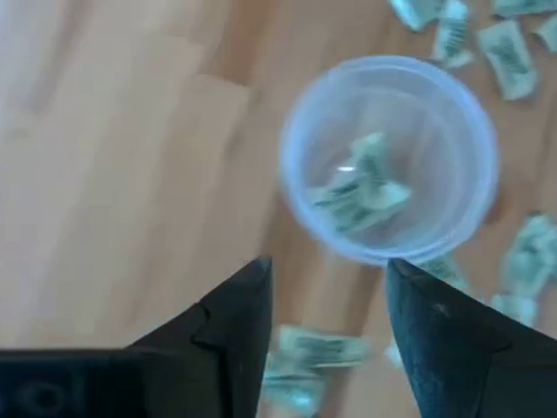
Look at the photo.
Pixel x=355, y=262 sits 25.8 cm from the camera.
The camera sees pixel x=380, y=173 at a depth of 26.1 cm.
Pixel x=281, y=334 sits 24.8 cm from the camera.
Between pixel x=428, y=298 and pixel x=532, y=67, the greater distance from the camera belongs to pixel x=532, y=67.
